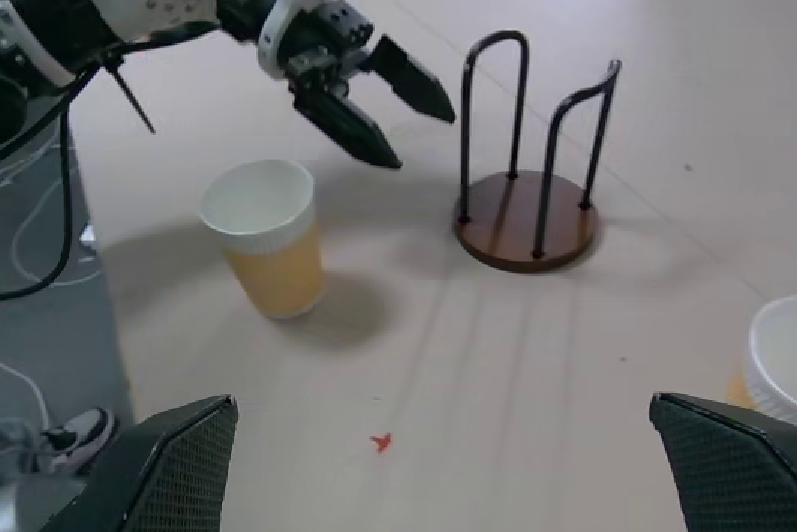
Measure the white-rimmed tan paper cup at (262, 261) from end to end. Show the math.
True size ≈ 10.0 cm
Edges: (252, 162), (269, 317)
Size in the image = sqrt((269 - 252)^2 + (317 - 162)^2) = 156 px
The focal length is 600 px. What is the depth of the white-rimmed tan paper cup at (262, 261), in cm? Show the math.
Distance from the camera = focal length * true size / size in the image = 600 * 10.0 / 156 = 38.5 cm
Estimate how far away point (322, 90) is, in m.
0.39
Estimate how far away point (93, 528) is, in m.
0.06
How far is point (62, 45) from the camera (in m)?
0.35
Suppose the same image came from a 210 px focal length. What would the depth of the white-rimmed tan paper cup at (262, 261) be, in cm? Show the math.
Distance from the camera = focal length * true size / size in the image = 210 * 10.0 / 156 = 13.5 cm
